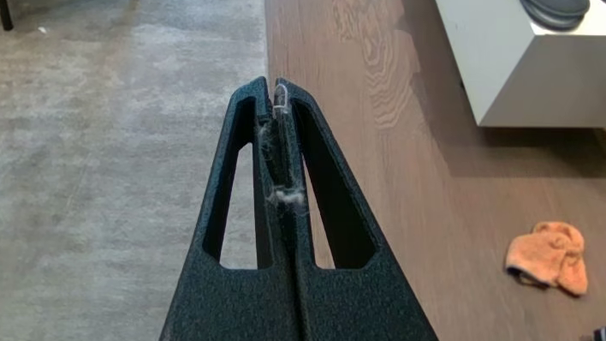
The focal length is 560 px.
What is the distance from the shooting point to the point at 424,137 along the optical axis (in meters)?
1.46

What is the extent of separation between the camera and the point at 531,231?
1.35 m

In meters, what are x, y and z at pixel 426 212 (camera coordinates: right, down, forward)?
(0.277, 0.095, 1.341)

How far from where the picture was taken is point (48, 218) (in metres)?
1.20

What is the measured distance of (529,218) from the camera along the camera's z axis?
4.498 feet

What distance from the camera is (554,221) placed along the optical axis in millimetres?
1376

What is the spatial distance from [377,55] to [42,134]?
93.5cm

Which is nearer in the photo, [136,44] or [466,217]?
[466,217]

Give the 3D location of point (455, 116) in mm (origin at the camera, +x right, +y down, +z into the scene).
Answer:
(392, -145, 1516)

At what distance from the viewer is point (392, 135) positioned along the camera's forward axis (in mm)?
1449

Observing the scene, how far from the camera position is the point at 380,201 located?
134.0 centimetres

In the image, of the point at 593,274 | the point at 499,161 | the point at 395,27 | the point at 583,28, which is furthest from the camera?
the point at 395,27

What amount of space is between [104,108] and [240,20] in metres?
0.49

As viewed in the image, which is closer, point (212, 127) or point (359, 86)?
point (212, 127)

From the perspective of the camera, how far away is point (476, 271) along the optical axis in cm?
128.1

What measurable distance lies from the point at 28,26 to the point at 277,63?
28.85 inches

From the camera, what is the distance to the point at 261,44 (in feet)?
5.14

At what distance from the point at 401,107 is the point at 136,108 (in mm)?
694

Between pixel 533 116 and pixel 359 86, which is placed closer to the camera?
pixel 533 116

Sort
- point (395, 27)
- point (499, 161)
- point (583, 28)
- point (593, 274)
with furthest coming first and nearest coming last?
1. point (395, 27)
2. point (499, 161)
3. point (593, 274)
4. point (583, 28)

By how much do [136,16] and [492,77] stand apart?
979mm

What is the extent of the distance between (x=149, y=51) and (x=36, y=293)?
2.353ft

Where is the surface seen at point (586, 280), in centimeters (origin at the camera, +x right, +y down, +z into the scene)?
(59.3, 22.9, 128.9)
